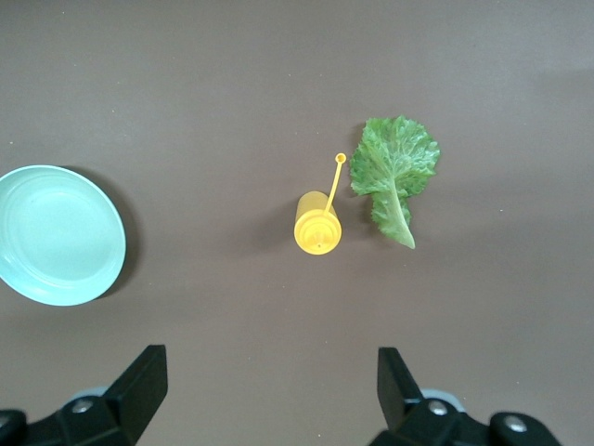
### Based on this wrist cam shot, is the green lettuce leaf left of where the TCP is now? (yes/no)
no

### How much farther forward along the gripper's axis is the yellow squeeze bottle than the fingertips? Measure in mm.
roughly 190 mm

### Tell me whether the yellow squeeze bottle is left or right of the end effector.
right

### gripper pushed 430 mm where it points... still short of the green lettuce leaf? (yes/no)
no

